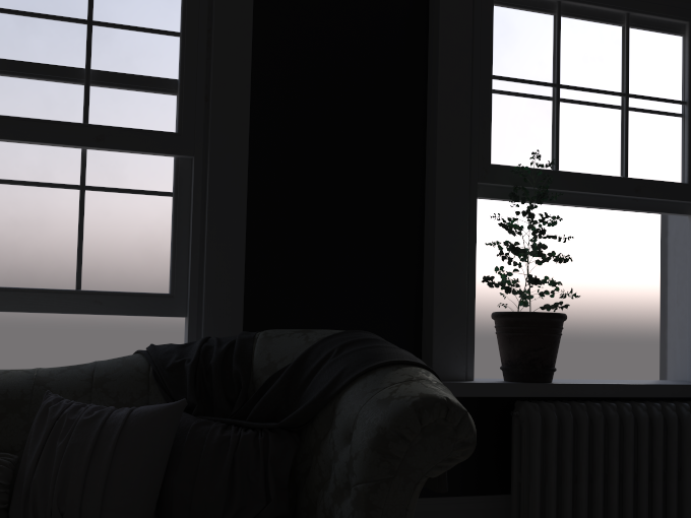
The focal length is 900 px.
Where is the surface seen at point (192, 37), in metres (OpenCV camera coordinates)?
(-0.69, -1.00, 4.11)

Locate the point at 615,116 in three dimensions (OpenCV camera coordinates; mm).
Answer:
(1446, -764, 4828)

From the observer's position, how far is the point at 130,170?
13.3 ft

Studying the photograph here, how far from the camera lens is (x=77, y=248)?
395 centimetres

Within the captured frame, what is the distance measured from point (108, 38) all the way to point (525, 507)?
289 cm

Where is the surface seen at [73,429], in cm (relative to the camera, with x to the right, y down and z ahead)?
(-91, 57, 301)

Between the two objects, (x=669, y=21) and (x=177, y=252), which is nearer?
(x=177, y=252)

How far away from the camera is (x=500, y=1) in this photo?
183 inches

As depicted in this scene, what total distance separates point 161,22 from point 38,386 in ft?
5.71

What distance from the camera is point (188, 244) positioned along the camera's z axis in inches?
161

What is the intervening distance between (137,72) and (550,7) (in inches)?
85.5

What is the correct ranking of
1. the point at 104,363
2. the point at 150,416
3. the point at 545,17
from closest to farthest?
the point at 150,416 → the point at 104,363 → the point at 545,17

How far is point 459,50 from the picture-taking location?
4.50m

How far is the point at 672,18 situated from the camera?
196 inches

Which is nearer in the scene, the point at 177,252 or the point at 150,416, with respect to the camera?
the point at 150,416

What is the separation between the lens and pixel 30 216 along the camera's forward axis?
390 centimetres

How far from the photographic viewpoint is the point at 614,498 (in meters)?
4.31

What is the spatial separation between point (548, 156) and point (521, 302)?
78 centimetres

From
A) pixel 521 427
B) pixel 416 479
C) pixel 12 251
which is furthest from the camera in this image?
pixel 521 427

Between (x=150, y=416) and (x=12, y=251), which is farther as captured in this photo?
(x=12, y=251)

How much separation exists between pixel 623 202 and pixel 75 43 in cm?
288

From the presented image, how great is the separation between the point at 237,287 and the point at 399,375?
134 centimetres

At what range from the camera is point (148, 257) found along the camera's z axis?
4.05 metres
